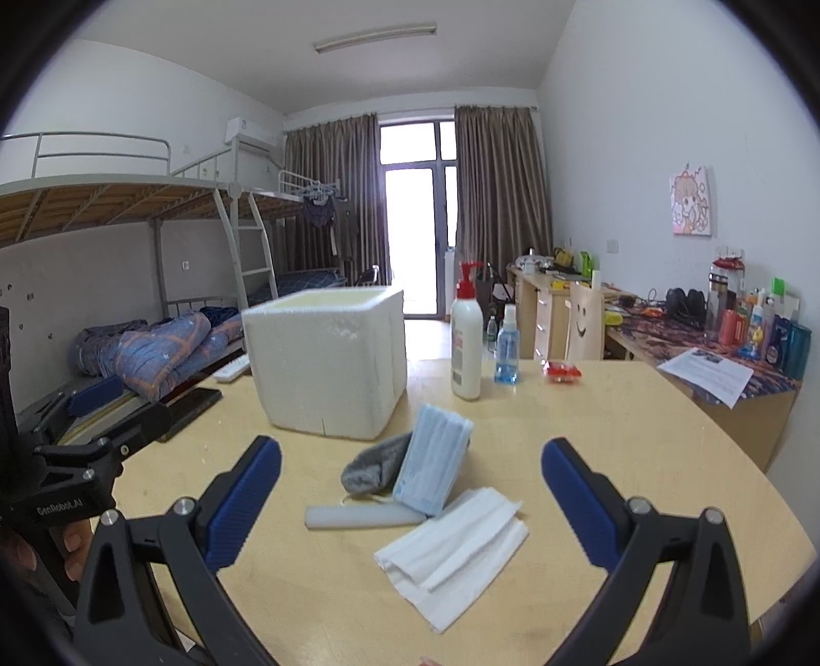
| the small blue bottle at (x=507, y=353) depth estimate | 493 millimetres. |
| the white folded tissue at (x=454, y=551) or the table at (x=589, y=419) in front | The white folded tissue. |
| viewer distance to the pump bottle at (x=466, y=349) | 433 millimetres. |
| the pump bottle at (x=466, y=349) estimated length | 201 millimetres. |
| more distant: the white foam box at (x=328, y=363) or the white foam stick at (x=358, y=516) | The white foam box. |
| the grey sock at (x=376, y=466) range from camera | 280 millimetres. |
